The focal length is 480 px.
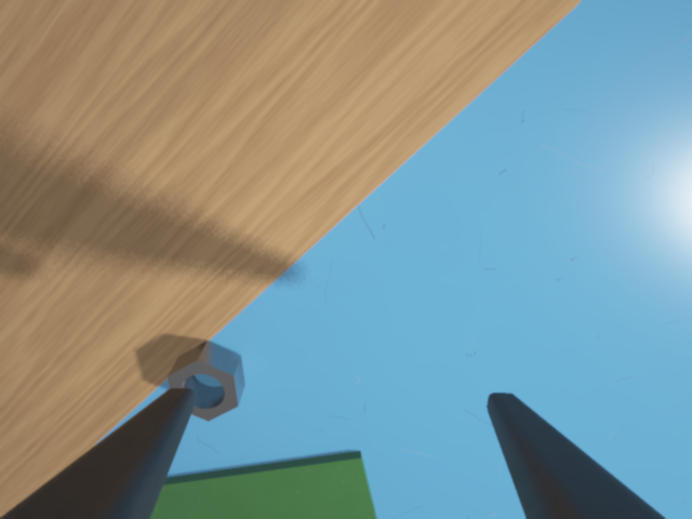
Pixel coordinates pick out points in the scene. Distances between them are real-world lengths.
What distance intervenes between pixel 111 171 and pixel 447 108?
0.284 feet

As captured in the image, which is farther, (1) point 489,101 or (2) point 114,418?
(2) point 114,418

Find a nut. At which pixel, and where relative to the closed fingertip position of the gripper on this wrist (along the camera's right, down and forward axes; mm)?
(213,366), offset (-37, 1, 34)

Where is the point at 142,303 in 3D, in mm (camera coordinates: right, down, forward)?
(-59, 13, 139)

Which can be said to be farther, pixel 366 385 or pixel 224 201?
pixel 366 385

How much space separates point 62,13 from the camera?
0.109 meters

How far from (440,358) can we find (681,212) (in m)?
0.076

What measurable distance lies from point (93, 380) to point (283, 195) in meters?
0.087

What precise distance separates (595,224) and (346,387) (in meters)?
0.086

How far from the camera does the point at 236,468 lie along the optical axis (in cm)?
16.5

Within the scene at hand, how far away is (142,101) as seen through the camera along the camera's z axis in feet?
0.382

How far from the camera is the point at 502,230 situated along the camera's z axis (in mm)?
129

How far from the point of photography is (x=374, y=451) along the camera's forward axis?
6.36 inches

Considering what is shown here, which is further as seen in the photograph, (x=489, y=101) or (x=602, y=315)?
(x=602, y=315)

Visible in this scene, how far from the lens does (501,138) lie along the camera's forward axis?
0.119 m

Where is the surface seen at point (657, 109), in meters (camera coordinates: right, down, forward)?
(0.076, -0.036, 0.116)

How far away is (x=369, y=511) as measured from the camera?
16.8cm

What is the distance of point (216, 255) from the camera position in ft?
0.435
